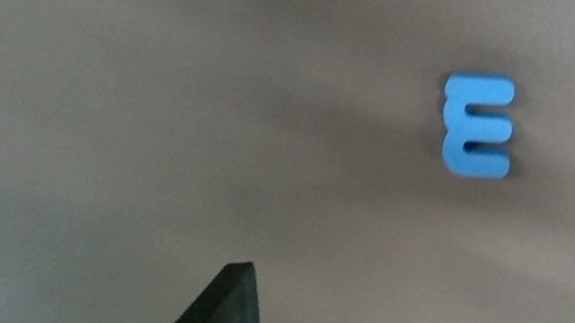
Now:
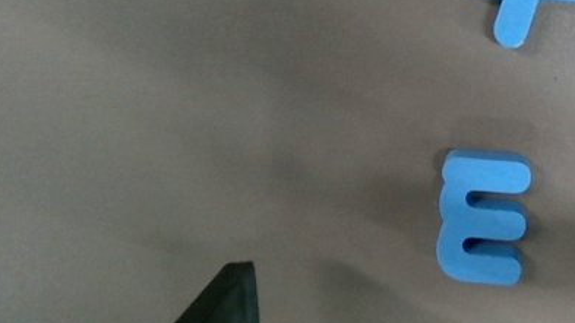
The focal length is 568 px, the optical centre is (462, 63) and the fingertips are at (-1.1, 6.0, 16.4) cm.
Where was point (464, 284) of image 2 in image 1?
[465, 179]
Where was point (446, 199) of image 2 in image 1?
[449, 112]
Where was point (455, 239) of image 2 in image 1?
[456, 143]
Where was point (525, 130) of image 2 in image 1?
[510, 56]
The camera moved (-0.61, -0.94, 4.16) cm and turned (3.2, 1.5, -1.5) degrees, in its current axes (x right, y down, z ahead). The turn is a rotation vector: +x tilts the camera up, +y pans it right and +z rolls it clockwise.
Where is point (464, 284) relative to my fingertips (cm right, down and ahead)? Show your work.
Match in image 1: (465, 179)
Lens distortion: small
Without the rotation = (465, 179) rotated by (-3.2, -1.5, 1.5) degrees = (447, 212)
Shift in y = 212 - 284 = -72 px
Pixels from centre = 212 - 63 = 149 px
Depth = (focal length * move down - pixels from centre * move ahead) / shift = (568 * (-0.94) - 149 * 4.16) / (-72) = (-533.92 - 619.84) / (-72) = -1153.76 / (-72) = 16.0 cm
Right of the camera = (x - centre x) * depth / focal length = (464 - 462) * 16.0 / 568 = 0.1 cm
Down from the camera = (y - centre y) * depth / focal length = (284 - 63) * 16.0 / 568 = 6.2 cm
Offset = (right, down, depth) - fingertips = (0.1, 6.2, 16.0) - (-1.1, 6.0, 16.4) = (1.2, 0.2, -0.4) cm
Between the fingers? yes
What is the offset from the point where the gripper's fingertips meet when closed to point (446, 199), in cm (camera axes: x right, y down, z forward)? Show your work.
Match in image 1: (449, 112)
Lens distortion: small
Without the rotation = (449, 112) rotated by (-3.2, -1.5, 1.5) degrees = (432, 144)
Shift in y = 144 - 199 = -55 px
Pixels from centre = 144 - 63 = 81 px
Depth = (focal length * move down - pixels from centre * move ahead) / shift = (568 * (-0.94) - 81 * 4.16) / (-55) = (-533.92 - 336.96) / (-55) = -870.88 / (-55) = 15.8 cm
Right of the camera = (x - centre x) * depth / focal length = (446 - 462) * 15.8 / 568 = -0.4 cm
Down from the camera = (y - centre y) * depth / focal length = (199 - 63) * 15.8 / 568 = 3.8 cm
Offset = (right, down, depth) - fingertips = (-0.4, 3.8, 15.8) - (-1.1, 6.0, 16.4) = (0.7, -2.2, -0.6) cm
Between the fingers? no
